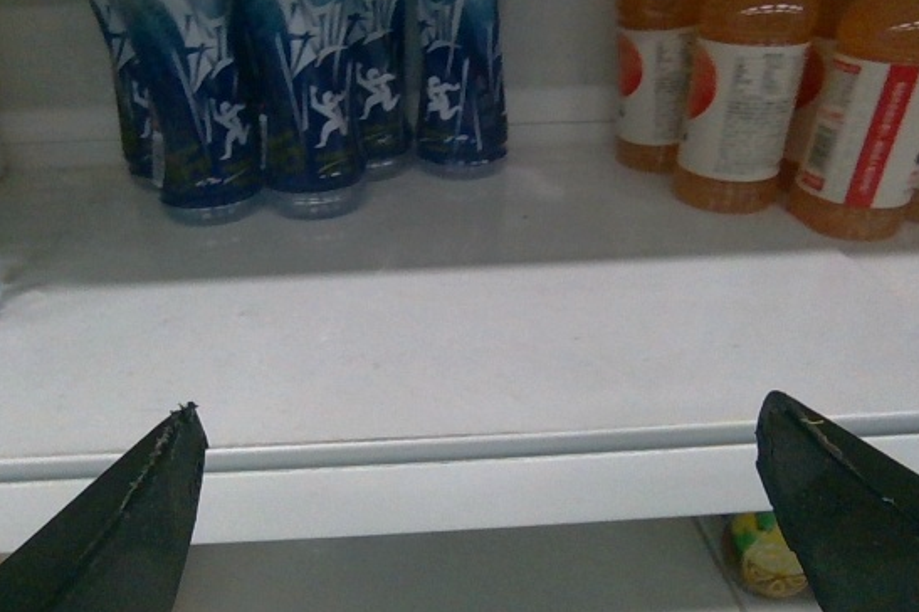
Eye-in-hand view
- How far are the tips of the gripper jaws from the peach juice bottles at 745,69?
- Distance is 36.8cm.
